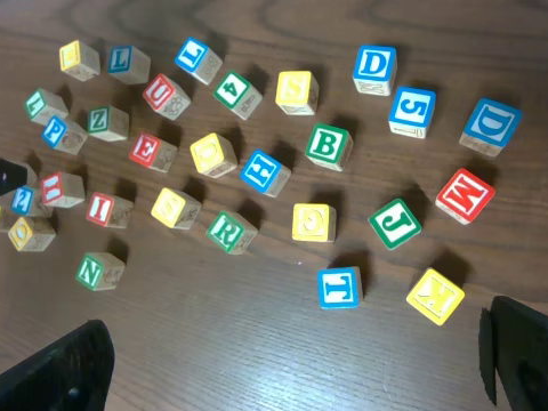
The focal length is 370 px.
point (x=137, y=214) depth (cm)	41
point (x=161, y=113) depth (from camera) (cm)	39
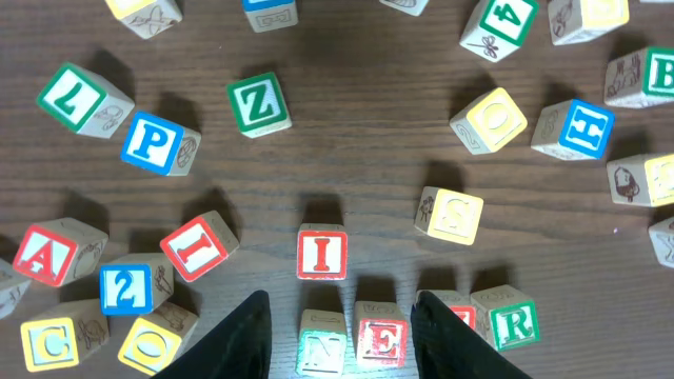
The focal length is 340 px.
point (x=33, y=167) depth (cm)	22
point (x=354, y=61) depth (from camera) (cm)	23
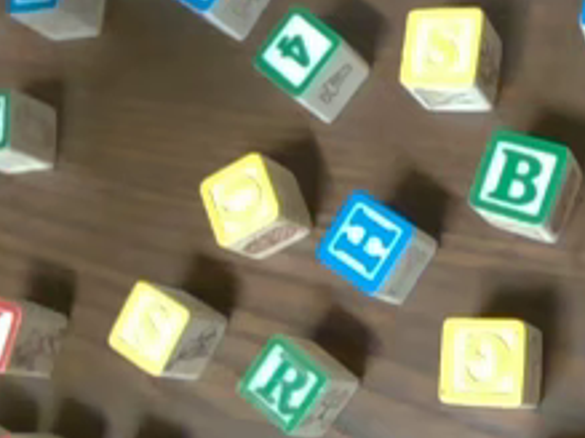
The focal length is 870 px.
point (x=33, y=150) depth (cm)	44
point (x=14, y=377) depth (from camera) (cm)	43
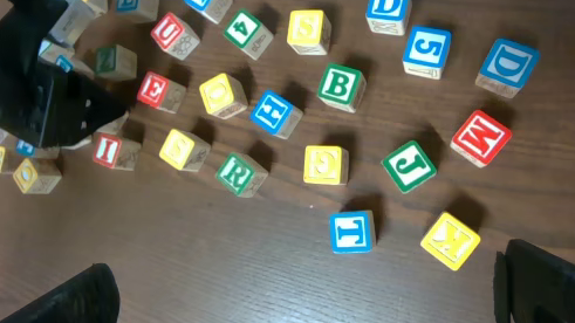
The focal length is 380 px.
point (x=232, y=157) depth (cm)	33
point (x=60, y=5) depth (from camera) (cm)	31
